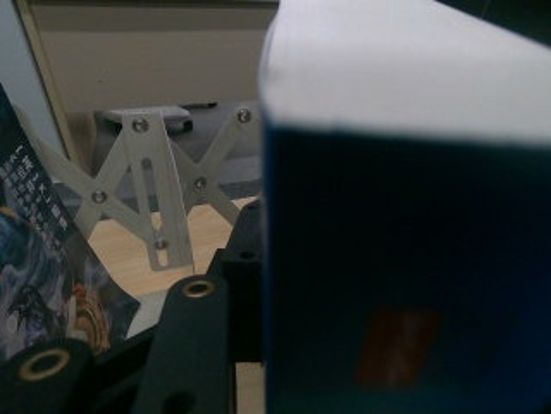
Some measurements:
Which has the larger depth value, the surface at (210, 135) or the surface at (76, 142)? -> surface at (210, 135)
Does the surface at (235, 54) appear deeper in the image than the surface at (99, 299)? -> yes
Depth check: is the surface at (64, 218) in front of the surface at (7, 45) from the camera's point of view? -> yes
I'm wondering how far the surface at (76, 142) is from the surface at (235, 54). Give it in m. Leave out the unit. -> 0.70
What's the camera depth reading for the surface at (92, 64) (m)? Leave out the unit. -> 1.28
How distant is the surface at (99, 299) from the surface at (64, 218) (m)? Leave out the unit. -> 0.06
